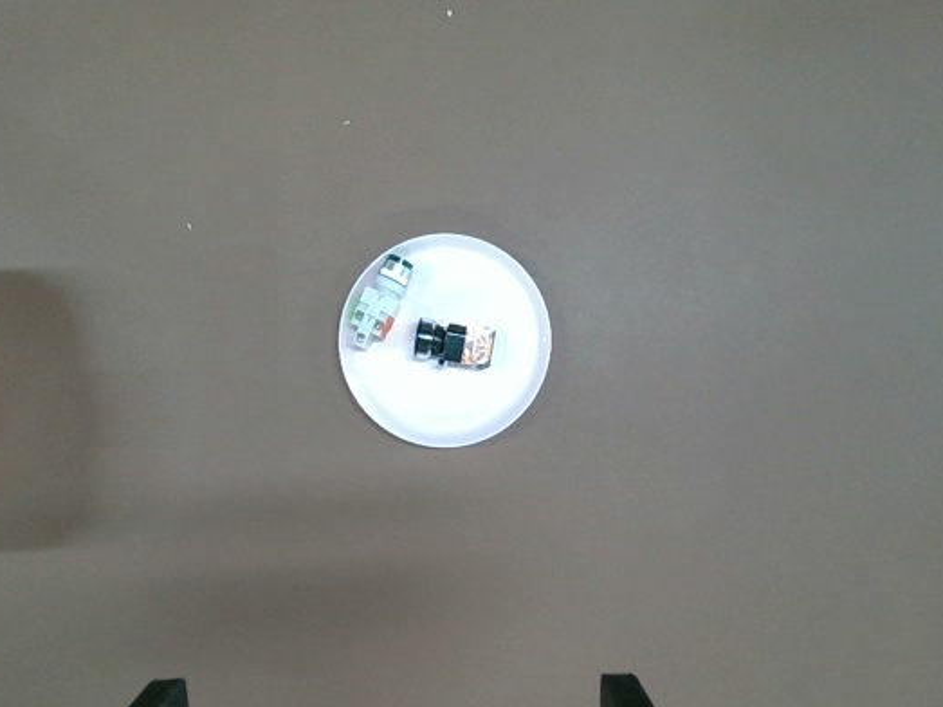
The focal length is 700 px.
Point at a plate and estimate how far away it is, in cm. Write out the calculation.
Location: (455, 410)
Edges: (444, 233), (444, 448)
Apparent span = 448 - 233 = 215 px
Real span ~ 18.7 cm
Distance = focal length * real span / apparent span = 700 * 18.7 / 215 = 60.9 cm
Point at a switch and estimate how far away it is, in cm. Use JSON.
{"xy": [457, 345], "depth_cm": 59.6}
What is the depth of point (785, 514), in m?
0.625
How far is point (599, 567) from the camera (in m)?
0.634
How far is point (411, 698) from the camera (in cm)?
64.9
